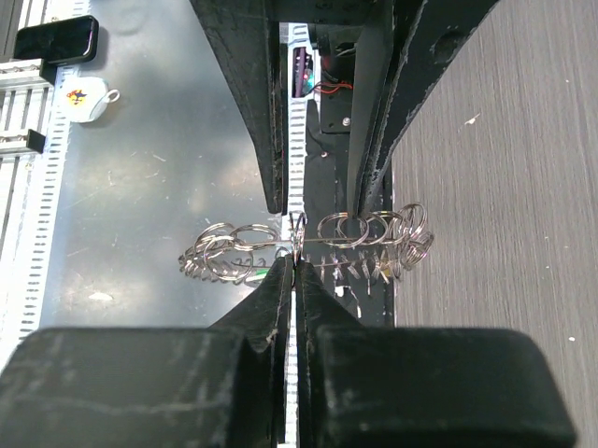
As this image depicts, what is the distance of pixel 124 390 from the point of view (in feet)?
0.101

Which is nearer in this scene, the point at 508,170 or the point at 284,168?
the point at 284,168

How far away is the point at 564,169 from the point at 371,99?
435 millimetres

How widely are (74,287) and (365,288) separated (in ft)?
1.274

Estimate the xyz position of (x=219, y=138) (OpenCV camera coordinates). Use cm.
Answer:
(-11.2, -11.7, 50.4)

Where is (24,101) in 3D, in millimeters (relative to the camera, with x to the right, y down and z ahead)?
(-430, -191, 565)

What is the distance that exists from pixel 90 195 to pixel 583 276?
633 millimetres

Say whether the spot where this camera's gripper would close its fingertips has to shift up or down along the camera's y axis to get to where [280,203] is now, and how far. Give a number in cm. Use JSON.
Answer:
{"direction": "up", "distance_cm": 2.6}

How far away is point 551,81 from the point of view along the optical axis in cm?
45.6

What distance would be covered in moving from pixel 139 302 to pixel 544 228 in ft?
1.659

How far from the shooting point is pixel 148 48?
550 mm

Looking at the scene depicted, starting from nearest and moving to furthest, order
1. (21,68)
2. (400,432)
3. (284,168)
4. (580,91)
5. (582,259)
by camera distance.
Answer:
1. (400,432)
2. (284,168)
3. (582,259)
4. (580,91)
5. (21,68)

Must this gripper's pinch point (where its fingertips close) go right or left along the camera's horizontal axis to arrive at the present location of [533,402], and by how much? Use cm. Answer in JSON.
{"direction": "right", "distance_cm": 2.2}

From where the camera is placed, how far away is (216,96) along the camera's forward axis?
0.517 meters

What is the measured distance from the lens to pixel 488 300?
416mm

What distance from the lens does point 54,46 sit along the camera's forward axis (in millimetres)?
560

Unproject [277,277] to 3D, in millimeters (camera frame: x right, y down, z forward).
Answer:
(-7, 17, 118)

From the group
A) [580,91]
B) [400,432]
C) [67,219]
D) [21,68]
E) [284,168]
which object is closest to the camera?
[400,432]

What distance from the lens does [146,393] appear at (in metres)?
0.031

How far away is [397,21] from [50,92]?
642mm

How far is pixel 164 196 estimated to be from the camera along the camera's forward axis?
0.498m

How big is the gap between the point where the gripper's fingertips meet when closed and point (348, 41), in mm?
312

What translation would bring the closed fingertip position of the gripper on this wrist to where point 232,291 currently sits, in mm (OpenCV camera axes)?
(-83, 68, 312)

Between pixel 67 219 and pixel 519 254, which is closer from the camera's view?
pixel 519 254

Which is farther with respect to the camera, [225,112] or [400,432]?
[225,112]

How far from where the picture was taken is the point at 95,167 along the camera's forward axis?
522 millimetres

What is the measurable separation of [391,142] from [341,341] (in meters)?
0.097
